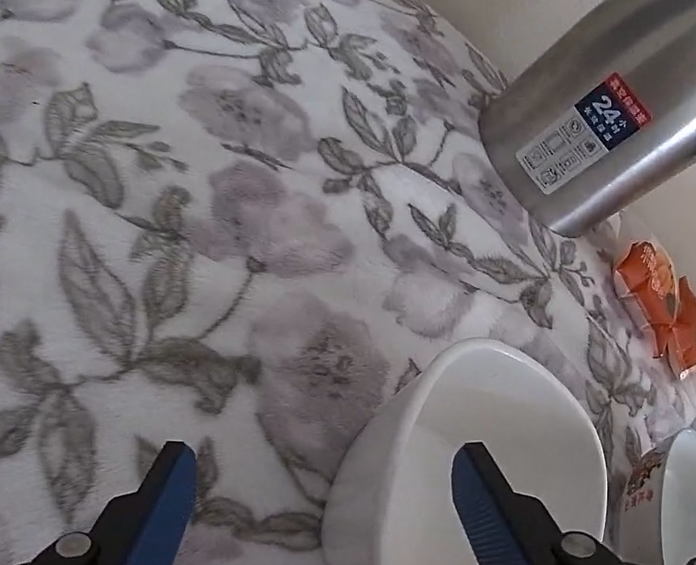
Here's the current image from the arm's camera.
Quick sanity check: the surface at x=120, y=249 more than 10 centimeters out from the camera? (yes/no)

Yes.

For this image, is the surface at x=119, y=332 less than 30 centimeters away from the camera? (yes/no)

Yes.

What depth would a depth sensor at the camera report for the surface at x=122, y=231, in cm? Digits only.

17

Determine whether the surface at x=424, y=382 is located at a distance greater than 6 centimeters from the camera. (yes/no)

Yes.

How far does the camera sit from the surface at x=89, y=510, in cm? Digits only.

13

does the surface at x=65, y=29 exceed 48 centimeters in distance from the camera
(yes/no)

No.

does the camera sit more than 37 centimeters from the surface at x=103, y=146
(yes/no)

No.

Let me check the distance from the surface at x=120, y=249 to the surface at x=89, y=510. (Unit: cm) Digits only.

10

